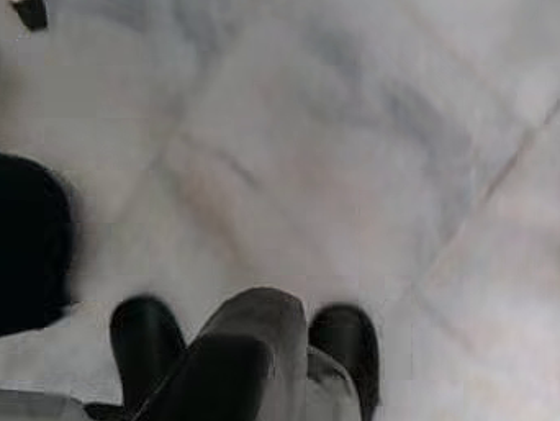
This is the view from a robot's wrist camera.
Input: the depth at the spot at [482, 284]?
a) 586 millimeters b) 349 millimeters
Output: a) 586 millimeters
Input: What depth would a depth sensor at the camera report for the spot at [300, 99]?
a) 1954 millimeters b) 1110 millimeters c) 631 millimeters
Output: c) 631 millimeters
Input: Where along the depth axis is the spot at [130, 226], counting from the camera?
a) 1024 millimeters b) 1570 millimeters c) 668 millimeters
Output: c) 668 millimeters
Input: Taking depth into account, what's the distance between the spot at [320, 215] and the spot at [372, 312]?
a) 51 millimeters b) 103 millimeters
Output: b) 103 millimeters
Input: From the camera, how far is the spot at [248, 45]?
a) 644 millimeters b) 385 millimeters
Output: a) 644 millimeters
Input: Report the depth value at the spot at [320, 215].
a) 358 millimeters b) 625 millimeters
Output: b) 625 millimeters
